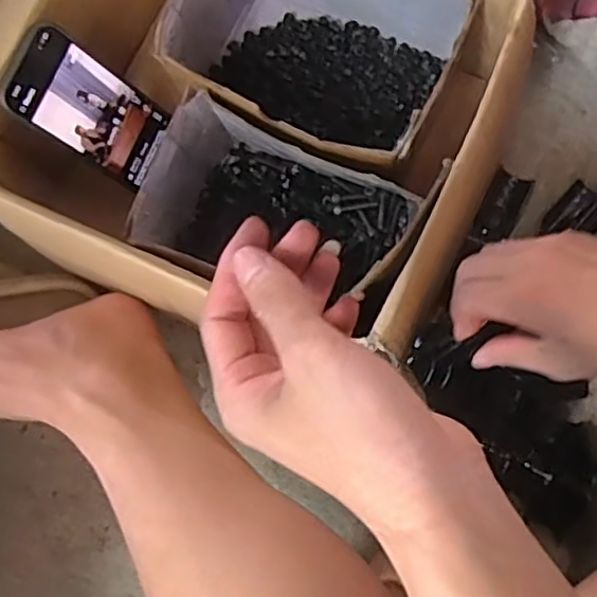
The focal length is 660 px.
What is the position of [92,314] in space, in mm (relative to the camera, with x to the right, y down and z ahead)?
(-147, 12, 485)

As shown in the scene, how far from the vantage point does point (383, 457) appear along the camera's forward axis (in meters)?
0.23

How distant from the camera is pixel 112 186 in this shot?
549mm

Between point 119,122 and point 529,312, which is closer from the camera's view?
point 529,312

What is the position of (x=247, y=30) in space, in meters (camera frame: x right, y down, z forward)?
(-0.046, -0.241, 0.592)

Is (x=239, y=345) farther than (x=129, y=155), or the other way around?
(x=129, y=155)

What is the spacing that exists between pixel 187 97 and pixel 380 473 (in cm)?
35.3

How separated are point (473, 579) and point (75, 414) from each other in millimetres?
301

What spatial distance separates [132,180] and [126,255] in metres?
0.14

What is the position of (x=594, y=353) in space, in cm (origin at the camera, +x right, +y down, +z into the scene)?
(16.8, 3.1, 36.6)

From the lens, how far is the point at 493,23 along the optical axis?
1.634 ft

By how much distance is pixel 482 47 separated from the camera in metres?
0.53

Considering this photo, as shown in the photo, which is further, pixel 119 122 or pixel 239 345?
pixel 119 122

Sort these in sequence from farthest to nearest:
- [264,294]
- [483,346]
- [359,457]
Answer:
1. [483,346]
2. [264,294]
3. [359,457]

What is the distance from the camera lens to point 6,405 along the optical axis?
1.484 feet

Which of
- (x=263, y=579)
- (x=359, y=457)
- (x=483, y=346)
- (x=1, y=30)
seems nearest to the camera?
(x=359, y=457)

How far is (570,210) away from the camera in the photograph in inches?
21.24

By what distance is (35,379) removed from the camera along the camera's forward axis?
1.461ft

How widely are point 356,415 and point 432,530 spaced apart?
0.154 feet

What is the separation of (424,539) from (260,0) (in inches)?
20.30

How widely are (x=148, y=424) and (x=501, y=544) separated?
25.9cm

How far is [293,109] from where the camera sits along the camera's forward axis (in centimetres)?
55.8

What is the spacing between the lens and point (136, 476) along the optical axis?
16.46 inches
